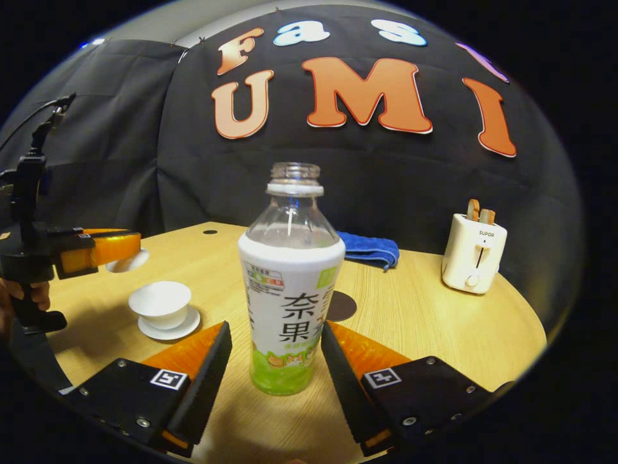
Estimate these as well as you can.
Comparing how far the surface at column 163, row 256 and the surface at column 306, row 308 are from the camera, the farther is the surface at column 163, row 256.
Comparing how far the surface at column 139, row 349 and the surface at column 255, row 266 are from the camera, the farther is the surface at column 139, row 349.
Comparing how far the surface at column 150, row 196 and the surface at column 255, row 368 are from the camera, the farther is the surface at column 150, row 196.
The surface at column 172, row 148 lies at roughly 73.6 centimetres from the camera.
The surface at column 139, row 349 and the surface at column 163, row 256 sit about 33.8 centimetres from each other.
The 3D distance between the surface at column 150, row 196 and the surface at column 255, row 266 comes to 98.7 centimetres.
